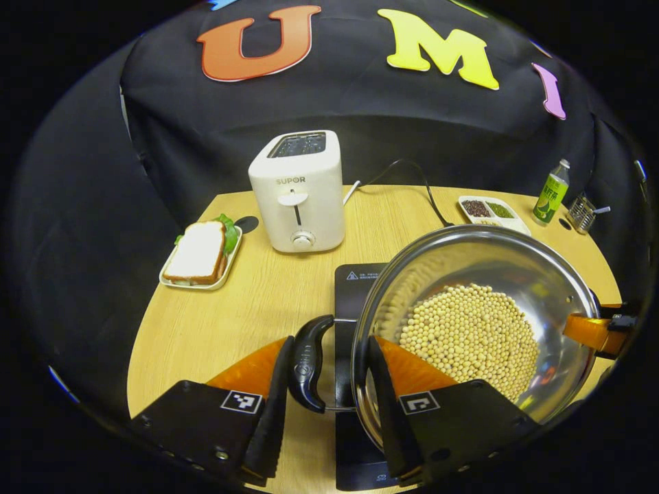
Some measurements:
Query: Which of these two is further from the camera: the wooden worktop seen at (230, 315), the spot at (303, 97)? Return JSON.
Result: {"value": "spot at (303, 97)"}
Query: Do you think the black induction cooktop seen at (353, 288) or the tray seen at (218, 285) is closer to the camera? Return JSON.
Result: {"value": "black induction cooktop"}
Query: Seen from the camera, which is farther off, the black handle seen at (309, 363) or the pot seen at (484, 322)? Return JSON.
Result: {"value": "pot"}
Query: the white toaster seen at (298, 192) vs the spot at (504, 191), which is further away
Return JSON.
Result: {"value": "spot at (504, 191)"}
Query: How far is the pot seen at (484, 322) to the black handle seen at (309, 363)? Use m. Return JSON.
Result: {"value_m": 0.187}
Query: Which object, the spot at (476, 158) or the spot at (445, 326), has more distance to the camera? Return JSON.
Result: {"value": "spot at (476, 158)"}
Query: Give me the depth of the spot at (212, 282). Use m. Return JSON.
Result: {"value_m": 0.287}
